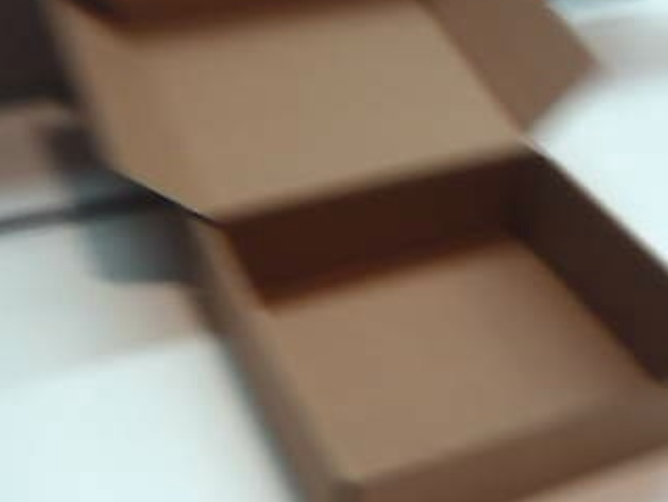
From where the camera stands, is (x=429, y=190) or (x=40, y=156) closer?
(x=429, y=190)

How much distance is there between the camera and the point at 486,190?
0.56 meters

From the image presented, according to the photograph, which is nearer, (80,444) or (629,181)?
(80,444)

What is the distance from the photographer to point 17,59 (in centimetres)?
65.0

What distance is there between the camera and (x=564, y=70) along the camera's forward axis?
1.866 feet

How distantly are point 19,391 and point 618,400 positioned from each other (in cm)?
28.6

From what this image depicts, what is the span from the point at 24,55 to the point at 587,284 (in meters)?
0.40

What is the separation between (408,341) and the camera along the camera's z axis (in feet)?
1.67

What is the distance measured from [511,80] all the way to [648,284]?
0.528ft

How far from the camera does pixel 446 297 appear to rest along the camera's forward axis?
54.0 centimetres

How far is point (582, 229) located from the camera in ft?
1.75

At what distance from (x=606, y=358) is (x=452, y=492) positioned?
15.4 centimetres

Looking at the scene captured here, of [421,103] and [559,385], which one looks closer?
[559,385]

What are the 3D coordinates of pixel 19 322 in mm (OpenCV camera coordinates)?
(-169, 38, 509)

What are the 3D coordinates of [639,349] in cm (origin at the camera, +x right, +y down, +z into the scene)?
(16.1, 5.2, 50.5)

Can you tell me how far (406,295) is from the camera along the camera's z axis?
0.54 m

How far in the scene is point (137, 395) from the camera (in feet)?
1.55
